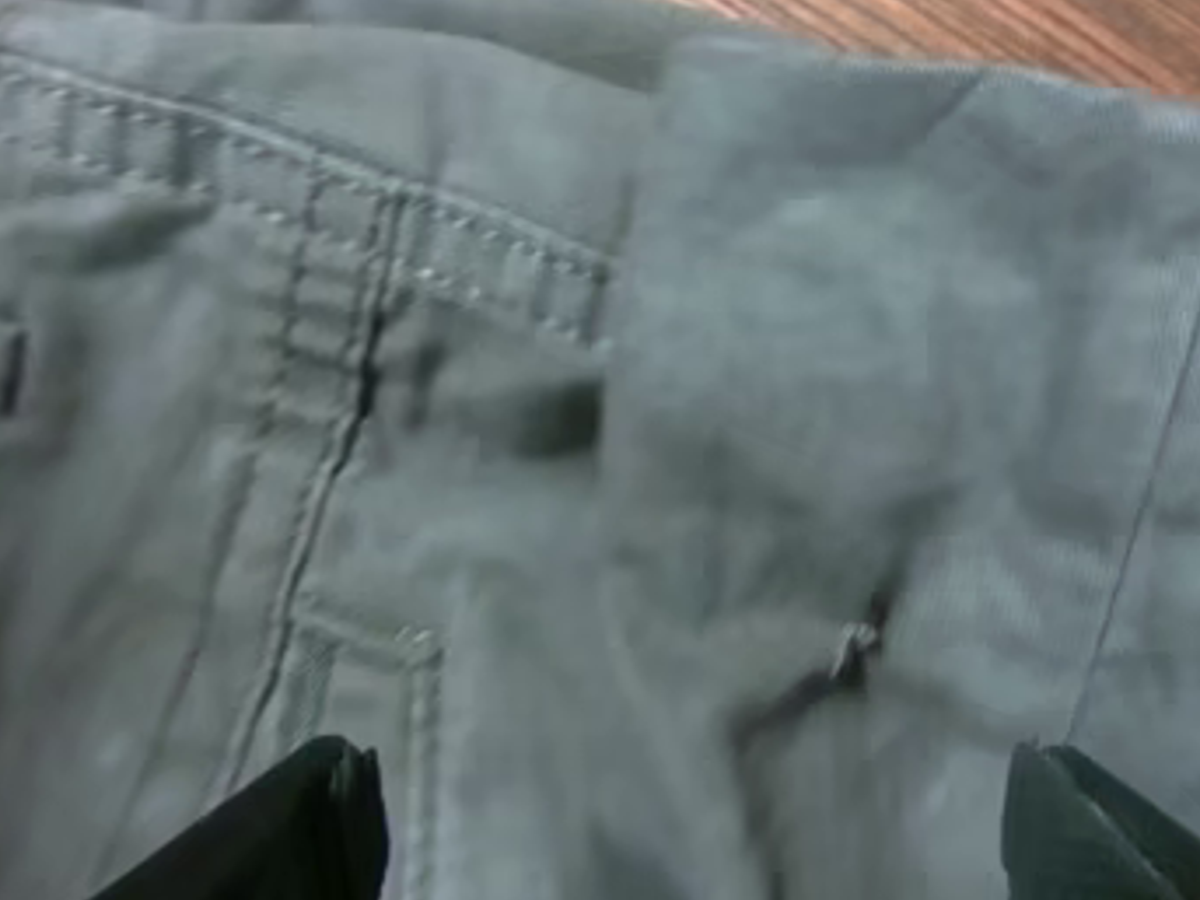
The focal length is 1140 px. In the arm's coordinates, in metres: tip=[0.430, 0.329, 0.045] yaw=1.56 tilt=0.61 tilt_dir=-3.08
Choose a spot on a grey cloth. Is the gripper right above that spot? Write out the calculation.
Grey cloth: pixel (488, 369)
Going straight down, the gripper lands at: (715, 721)
Error right in the picture ≈ -0.032 m
Error up in the picture ≈ 0.047 m
Picture right, in the arm's axes = (cos(yaw), sin(yaw)) = (cos(1.56), sin(1.56)) = (0.011, 1.000)
Picture up, in the arm's axes = (-sin(yaw), cos(yaw)) = (-1.000, 0.011)
Move = error right · picture right + error up · picture up = -0.032 · (0.011, 1.000) + 0.047 · (-1.000, 0.011) = (-0.047, -0.031) m
Target = tip + move = (0.430, 0.329) + (-0.047, -0.031) = (0.383, 0.298) m
Distance to move = √((-0.047)² + (-0.031)²) = 0.056 m
Lined up (within 0.02 m)? 0.056 ≥ 0.02, so no
